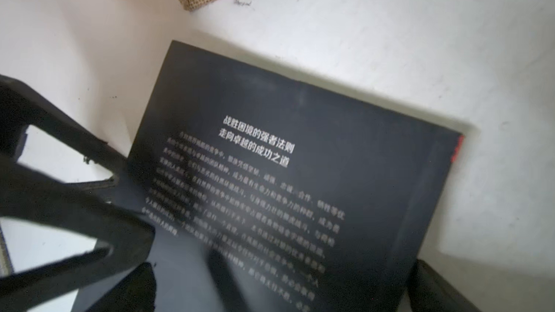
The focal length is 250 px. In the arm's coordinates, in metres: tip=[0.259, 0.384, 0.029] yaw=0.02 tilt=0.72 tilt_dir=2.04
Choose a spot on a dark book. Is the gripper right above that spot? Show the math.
Dark book: at (284, 181)
Spot straight below the gripper: (283, 270)
Gap right in the image ≈ 0.002 m
Gap up in the image ≈ 0.034 m
Image right, in the arm's axes = (cos(yaw), sin(yaw)) = (cos(0.02), sin(0.02)) = (1.000, 0.020)
Image up, in the arm's axes = (-sin(yaw), cos(yaw)) = (-0.020, 1.000)
Move = gap right * image right + gap up * image up = 0.002 * (1.000, 0.020) + 0.034 * (-0.020, 1.000) = (0.001, 0.034) m
New position = tip + move = (0.259, 0.384) + (0.001, 0.034) = (0.260, 0.418) m
Length of the move = sqrt(0.001^2 + 0.034^2) = 0.034 m
Lined up (within 0.02 m)? 0.034 >= 0.02, so no
